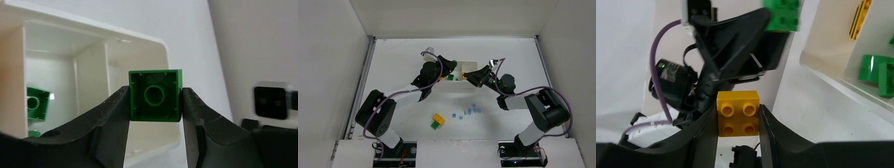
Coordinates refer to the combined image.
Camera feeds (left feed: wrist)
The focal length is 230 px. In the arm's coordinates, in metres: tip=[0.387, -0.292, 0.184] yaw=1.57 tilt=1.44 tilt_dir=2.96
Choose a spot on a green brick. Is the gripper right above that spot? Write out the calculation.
Green brick: pixel (156, 97)
Spot straight below the gripper: (160, 92)
Offset right in the image ≈ -0.005 m
Offset up in the image ≈ -0.005 m
Image right, in the arm's axes = (cos(yaw), sin(yaw)) = (cos(1.57), sin(1.57)) = (0.001, 1.000)
Image up, in the arm's axes = (-sin(yaw), cos(yaw)) = (-1.000, 0.001)
Move = offset right * image right + offset up * image up = -0.005 * (0.001, 1.000) + (-0.005) * (-1.000, 0.001) = (0.005, -0.005) m
Goal = tip + move = (0.387, -0.292) + (0.005, -0.005) = (0.392, -0.297) m
Length of the move = sqrt(0.005^2 + (-0.005)^2) = 0.007 m
Lined up (within 0.02 m)? 0.007 < 0.02, so yes
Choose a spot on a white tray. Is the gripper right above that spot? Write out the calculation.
White tray: pixel (139, 41)
Spot straight below the gripper: (160, 92)
Offset right in the image ≈ 0.062 m (measured parallel to the ground, though from here the point appears left of the landing spot)
Offset up in the image ≈ 0.105 m
Image right, in the arm's axes = (cos(yaw), sin(yaw)) = (cos(1.57), sin(1.57)) = (0.001, 1.000)
Image up, in the arm's axes = (-sin(yaw), cos(yaw)) = (-1.000, 0.001)
Move = offset right * image right + offset up * image up = 0.062 * (0.001, 1.000) + 0.105 * (-1.000, 0.001) = (-0.105, 0.062) m
Goal = tip + move = (0.387, -0.292) + (-0.105, 0.062) = (0.282, -0.230) m
Length of the move = sqrt((-0.105)^2 + 0.062^2) = 0.122 m
Lined up (within 0.02 m)? 0.122 >= 0.02, so no
